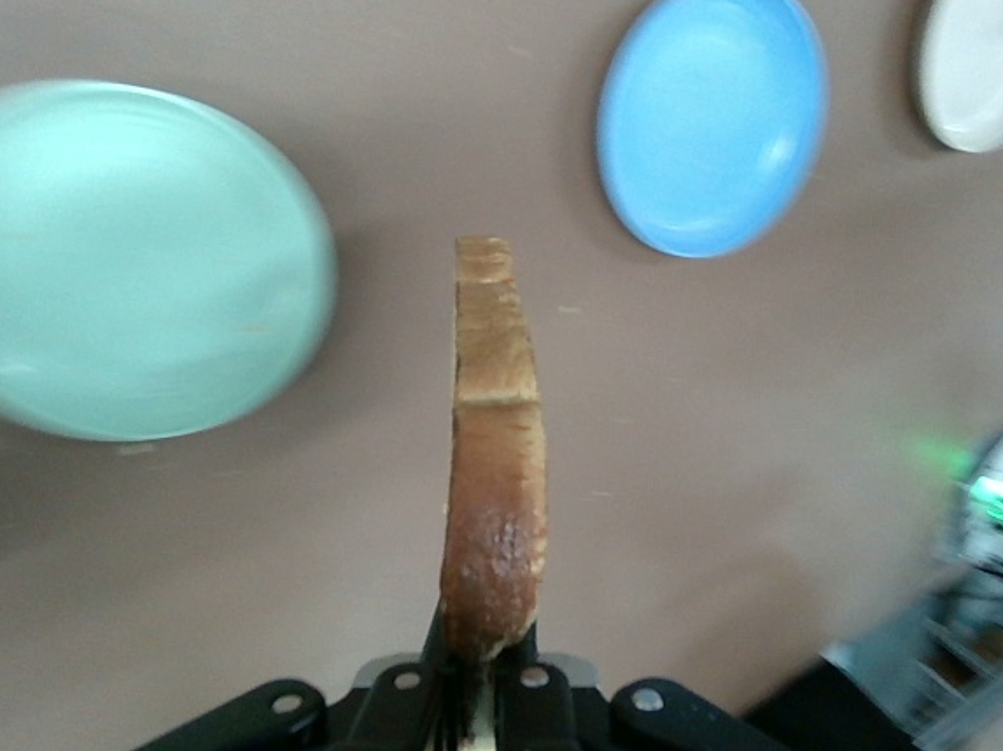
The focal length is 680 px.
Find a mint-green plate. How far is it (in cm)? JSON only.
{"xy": [151, 254], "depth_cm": 39.1}
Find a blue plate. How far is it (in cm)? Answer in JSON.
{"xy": [711, 114], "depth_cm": 50.0}
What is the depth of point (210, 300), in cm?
41.3
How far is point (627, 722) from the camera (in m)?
0.105
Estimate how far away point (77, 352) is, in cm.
39.2
